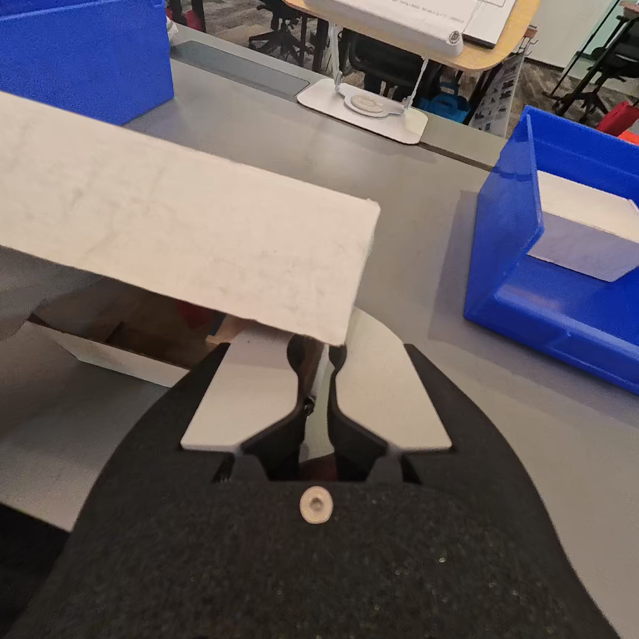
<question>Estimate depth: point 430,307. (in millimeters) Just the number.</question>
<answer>259</answer>
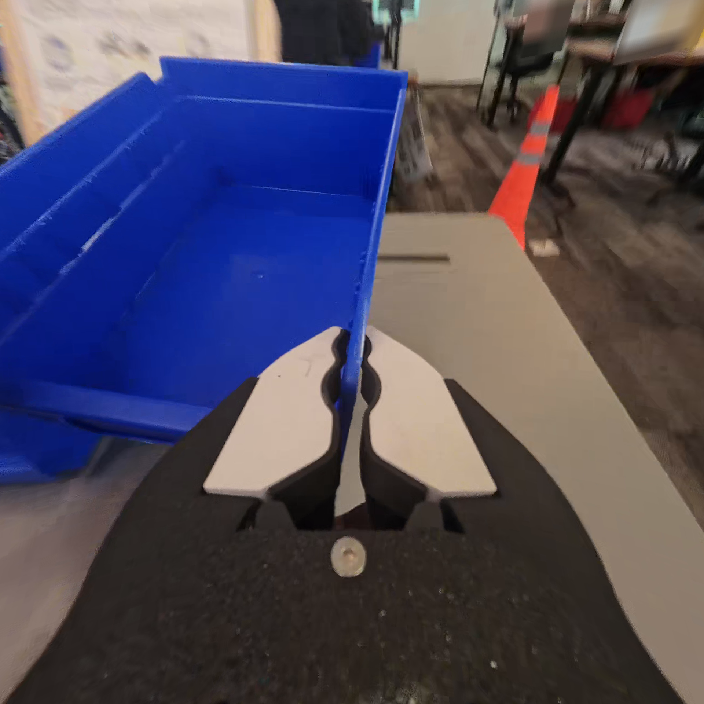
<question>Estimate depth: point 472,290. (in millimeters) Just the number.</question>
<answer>444</answer>
